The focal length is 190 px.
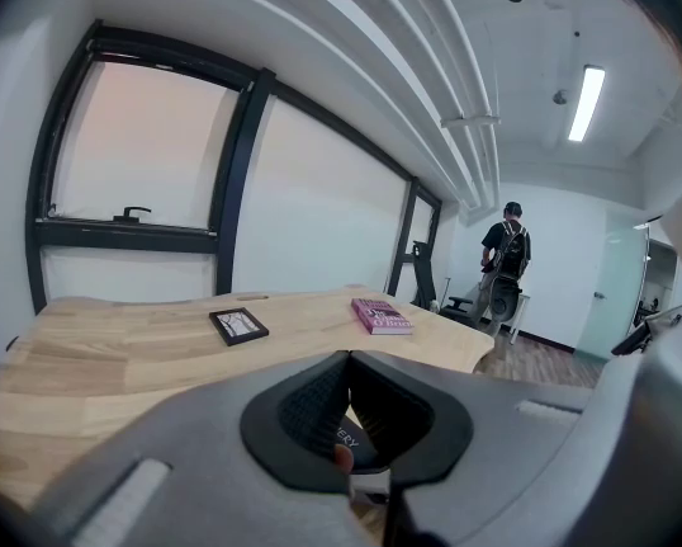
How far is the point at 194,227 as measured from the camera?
776 mm

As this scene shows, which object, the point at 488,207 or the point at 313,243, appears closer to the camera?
the point at 313,243

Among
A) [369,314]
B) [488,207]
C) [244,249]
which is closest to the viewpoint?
[369,314]

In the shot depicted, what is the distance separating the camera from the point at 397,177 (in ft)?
5.721

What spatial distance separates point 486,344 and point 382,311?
44.8 centimetres

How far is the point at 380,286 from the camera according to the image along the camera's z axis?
2.074m

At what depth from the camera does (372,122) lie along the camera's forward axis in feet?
3.394

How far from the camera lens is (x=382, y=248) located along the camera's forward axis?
6.167 feet

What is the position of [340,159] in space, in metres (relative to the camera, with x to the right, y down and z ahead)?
(-0.010, -0.812, 1.225)

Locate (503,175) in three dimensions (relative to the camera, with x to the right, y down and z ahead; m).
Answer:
(2.955, -1.735, 2.544)

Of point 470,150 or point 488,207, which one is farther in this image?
point 488,207

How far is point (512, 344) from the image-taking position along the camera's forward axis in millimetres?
2205

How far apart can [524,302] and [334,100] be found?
367.3 centimetres

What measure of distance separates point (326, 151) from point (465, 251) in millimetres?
3052

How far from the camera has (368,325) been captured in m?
0.635

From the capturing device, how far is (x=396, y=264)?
2080 millimetres

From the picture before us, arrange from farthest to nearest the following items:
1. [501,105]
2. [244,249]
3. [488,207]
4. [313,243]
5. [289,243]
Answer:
[488,207] → [501,105] → [313,243] → [289,243] → [244,249]

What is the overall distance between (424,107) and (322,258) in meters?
1.326

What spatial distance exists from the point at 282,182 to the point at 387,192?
1.077 metres

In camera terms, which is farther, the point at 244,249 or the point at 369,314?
the point at 244,249

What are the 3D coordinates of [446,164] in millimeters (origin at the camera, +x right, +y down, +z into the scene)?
(1157, -1185, 1728)

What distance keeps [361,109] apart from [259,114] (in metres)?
0.608

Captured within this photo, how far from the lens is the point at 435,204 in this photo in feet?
7.881
